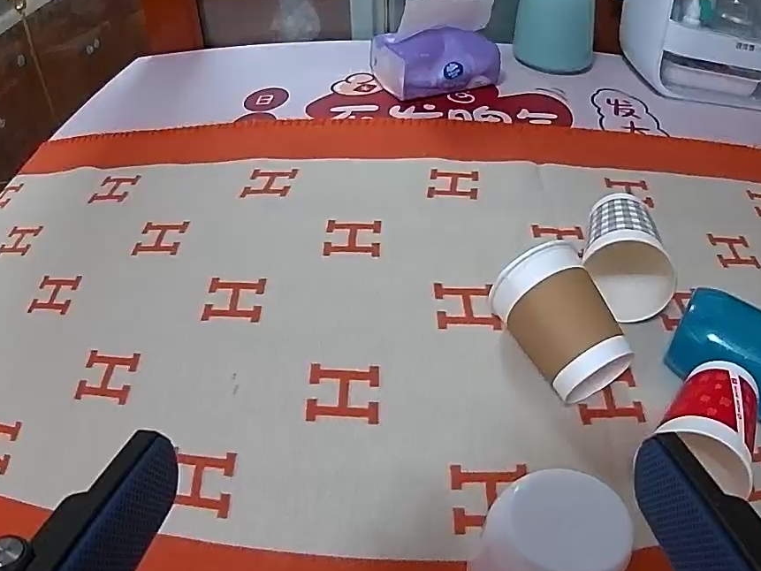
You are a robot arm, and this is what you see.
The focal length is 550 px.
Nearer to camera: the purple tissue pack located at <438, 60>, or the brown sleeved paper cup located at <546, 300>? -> brown sleeved paper cup
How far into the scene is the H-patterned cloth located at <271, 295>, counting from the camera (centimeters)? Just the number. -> 40.2
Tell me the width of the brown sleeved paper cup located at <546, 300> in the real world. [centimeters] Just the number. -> 5.8
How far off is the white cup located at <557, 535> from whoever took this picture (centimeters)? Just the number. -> 19.0
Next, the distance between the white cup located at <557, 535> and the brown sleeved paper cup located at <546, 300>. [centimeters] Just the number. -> 15.9
